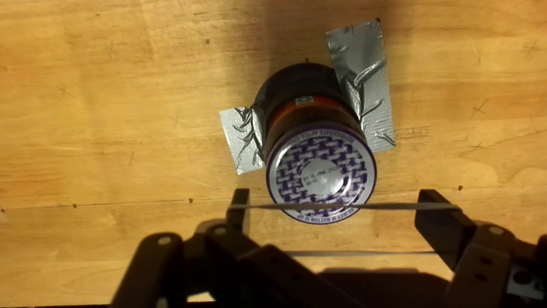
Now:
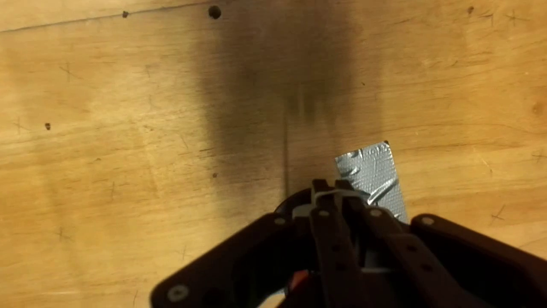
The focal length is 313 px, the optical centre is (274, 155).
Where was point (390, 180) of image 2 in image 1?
[378, 62]
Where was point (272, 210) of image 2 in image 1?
[260, 85]
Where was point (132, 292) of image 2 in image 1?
[129, 153]
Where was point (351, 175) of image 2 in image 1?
[340, 53]
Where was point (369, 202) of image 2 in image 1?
[355, 82]
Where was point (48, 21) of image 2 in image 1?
out of view
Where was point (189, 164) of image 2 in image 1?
[184, 28]
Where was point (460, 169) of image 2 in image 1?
[449, 55]
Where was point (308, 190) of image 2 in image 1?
[297, 64]
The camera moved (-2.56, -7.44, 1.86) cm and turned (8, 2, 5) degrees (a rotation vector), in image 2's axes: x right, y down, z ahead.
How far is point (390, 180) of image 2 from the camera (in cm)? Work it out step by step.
Match in image 1: (378, 62)
Lens distortion: small
Without the rotation = (378, 62) rotated by (-8, -2, -5) degrees = (357, 101)
Parallax in y = 101 - 180 = -79 px
Pixels from centre = 101 - 155 = -54 px
Depth = (focal length * move down - pixels from centre * move ahead) / parallax = (313 * (-7.44) - (-54) * 1.86) / (-79) = (-2328.72 - (-100.44)) / (-79) = -2228.28 / (-79) = 28.2 cm
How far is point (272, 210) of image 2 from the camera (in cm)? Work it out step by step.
Match in image 1: (260, 85)
Lens distortion: small
Without the rotation = (260, 85) rotated by (-8, -2, -5) degrees = (245, 132)
Parallax in y = 132 - 210 = -78 px
Pixels from centre = 132 - 155 = -23 px
Depth = (focal length * move down - pixels from centre * move ahead) / parallax = (313 * (-7.44) - (-23) * 1.86) / (-78) = (-2328.72 - (-42.78)) / (-78) = -2285.94 / (-78) = 29.3 cm
